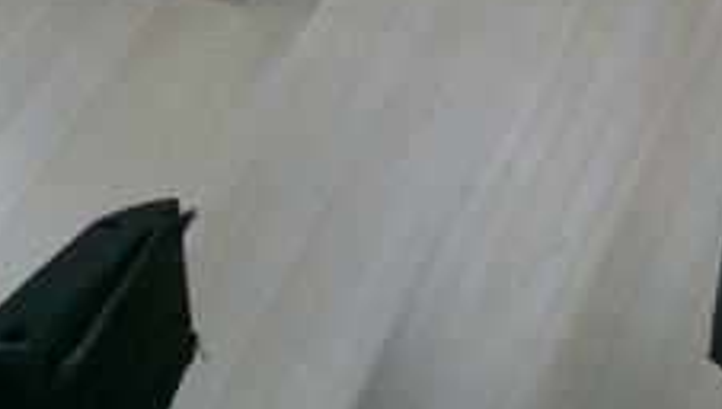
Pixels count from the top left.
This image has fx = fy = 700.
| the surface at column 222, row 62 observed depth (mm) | 186 |
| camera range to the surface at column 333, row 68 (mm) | 174 |
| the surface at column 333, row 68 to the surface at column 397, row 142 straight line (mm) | 29 |
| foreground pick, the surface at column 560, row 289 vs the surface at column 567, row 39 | surface at column 560, row 289 |
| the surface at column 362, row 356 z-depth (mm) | 139 |
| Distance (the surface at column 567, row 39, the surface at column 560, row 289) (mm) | 61 |
